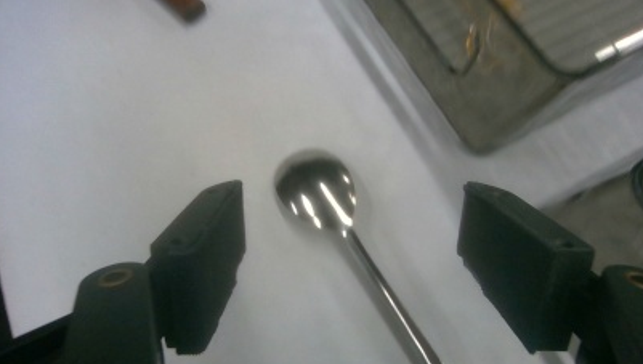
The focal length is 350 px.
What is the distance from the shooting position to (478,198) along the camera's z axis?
0.291ft

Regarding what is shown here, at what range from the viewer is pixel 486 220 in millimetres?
86

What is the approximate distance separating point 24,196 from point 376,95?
0.200 metres

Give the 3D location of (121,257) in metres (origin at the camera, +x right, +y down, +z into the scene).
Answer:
(-0.101, 0.038, 0.175)

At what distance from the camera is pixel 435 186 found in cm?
18.5

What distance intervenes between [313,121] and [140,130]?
0.098 meters

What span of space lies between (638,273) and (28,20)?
1.034 ft

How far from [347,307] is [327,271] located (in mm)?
19

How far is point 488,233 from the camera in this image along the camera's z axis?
0.280 feet

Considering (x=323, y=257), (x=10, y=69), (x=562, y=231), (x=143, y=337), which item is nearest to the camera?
(x=143, y=337)

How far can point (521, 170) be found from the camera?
0.187 meters

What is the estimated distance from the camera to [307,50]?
0.693ft

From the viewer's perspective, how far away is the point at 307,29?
216 mm

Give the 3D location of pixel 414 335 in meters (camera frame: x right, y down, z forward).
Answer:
(0.044, 0.072, 0.163)

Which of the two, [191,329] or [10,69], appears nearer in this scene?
[191,329]

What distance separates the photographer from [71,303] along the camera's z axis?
169 millimetres

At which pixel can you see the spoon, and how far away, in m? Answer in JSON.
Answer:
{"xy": [318, 190], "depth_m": 0.183}

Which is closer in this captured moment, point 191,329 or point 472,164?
point 191,329
